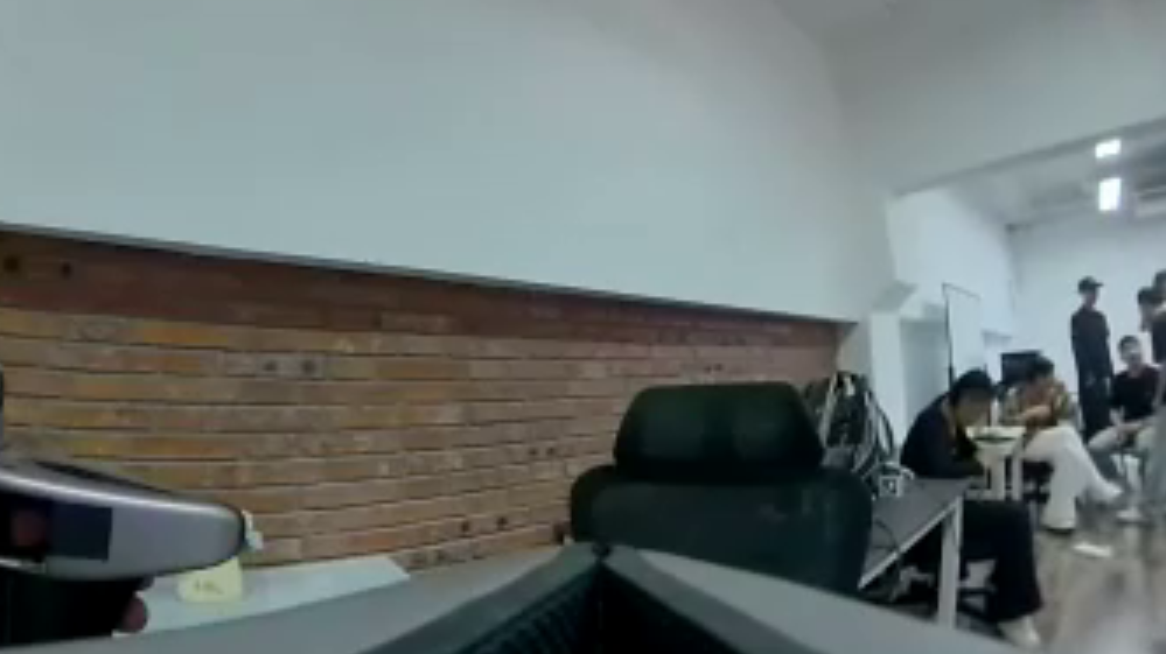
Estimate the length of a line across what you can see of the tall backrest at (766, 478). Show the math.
Actual span: about 44.2 cm
Endpoints: (612, 448), (870, 499)
Apparent span = sqrt((870 - 612)^2 + (499 - 448)^2) = 263 px
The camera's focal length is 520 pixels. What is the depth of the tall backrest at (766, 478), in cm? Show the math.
Depth = focal length * actual span / apparent span = 520 * 44.2 / 263 = 87.4 cm
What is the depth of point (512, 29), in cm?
138.6
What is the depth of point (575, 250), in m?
1.425
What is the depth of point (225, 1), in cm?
91.0
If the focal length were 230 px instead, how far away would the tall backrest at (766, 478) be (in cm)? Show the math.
Depth = focal length * actual span / apparent span = 230 * 44.2 / 263 = 38.7 cm
